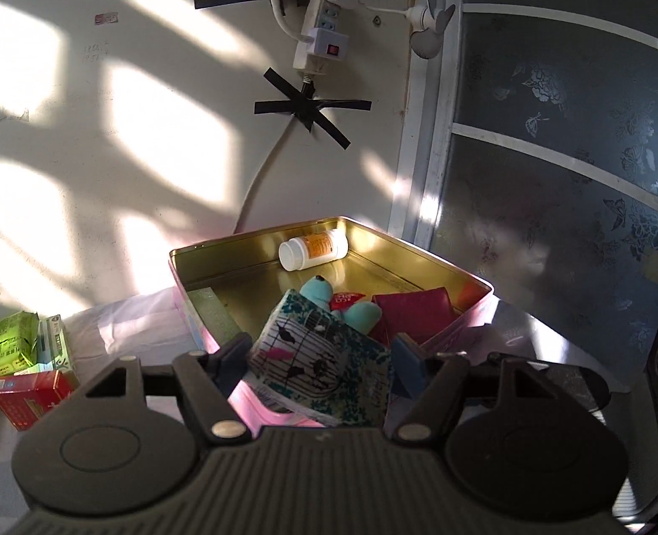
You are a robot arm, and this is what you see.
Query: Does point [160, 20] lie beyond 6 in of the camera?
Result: Yes.
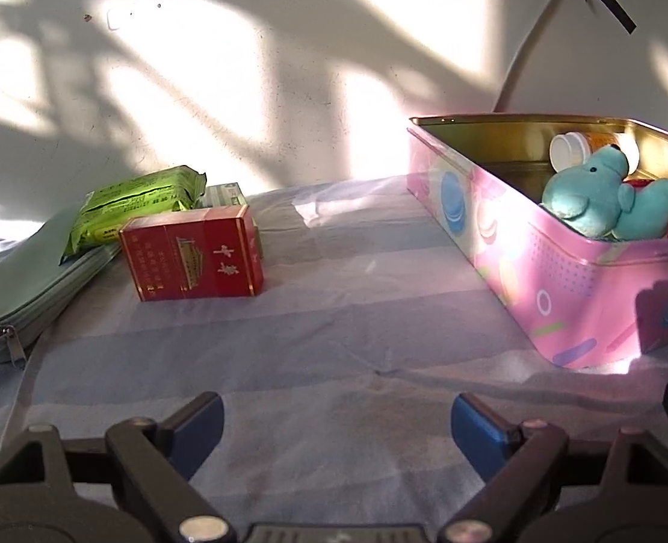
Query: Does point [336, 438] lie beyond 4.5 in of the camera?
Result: Yes.
